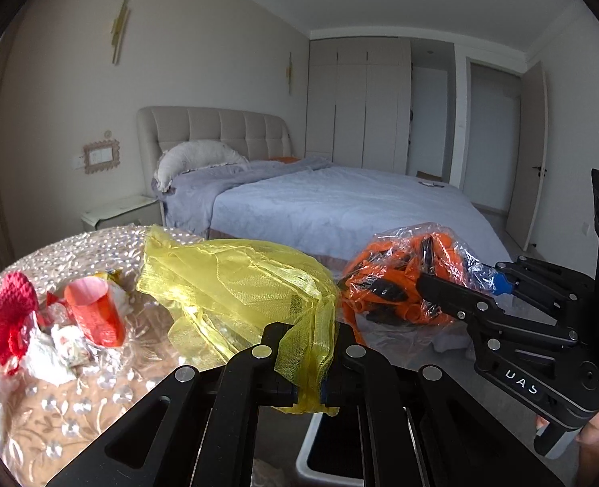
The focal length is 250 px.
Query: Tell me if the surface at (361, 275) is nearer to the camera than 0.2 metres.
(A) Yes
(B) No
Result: (A)
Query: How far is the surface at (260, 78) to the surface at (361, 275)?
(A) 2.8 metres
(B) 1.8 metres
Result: (A)
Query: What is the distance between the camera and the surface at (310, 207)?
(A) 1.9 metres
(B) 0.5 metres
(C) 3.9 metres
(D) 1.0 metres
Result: (D)
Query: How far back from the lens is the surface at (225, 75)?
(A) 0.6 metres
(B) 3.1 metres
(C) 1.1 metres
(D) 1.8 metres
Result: (D)
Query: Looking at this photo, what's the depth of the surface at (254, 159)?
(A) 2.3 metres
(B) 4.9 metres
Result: (A)
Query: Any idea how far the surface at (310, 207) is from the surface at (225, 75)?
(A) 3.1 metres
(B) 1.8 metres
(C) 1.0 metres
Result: (B)
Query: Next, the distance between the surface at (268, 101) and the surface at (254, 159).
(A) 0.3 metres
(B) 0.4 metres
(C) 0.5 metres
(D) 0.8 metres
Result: (D)
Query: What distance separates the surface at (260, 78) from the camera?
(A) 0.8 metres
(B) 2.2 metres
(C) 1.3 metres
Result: (B)
